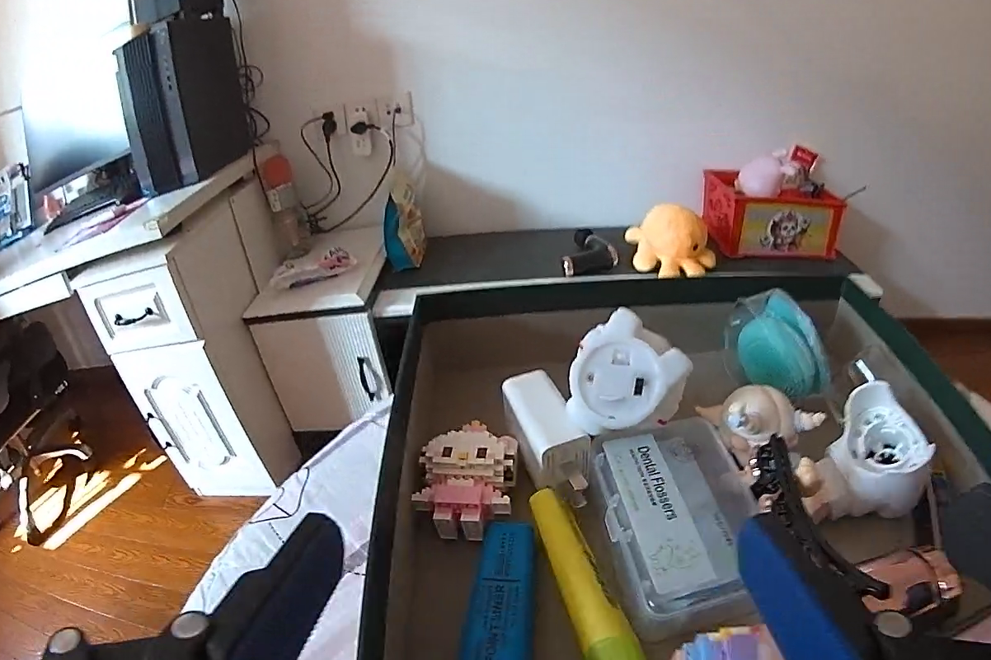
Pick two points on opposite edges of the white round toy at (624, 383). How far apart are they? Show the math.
Physical size ≈ 4.8 cm
Edge pixels: (579, 348), (667, 418)
Size in pixels = sqrt((667 - 579)^2 + (418 - 348)^2) = 112 px
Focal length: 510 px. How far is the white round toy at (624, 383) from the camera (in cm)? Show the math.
Distance = focal length * physical size / size in pixels = 510 * 4.8 / 112 = 21.9 cm
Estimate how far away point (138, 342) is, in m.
0.795
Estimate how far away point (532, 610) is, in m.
0.177
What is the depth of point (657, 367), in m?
0.205
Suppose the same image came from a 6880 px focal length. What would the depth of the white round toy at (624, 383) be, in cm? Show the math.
Distance = focal length * physical size / size in pixels = 6880 * 4.8 / 112 = 294.9 cm
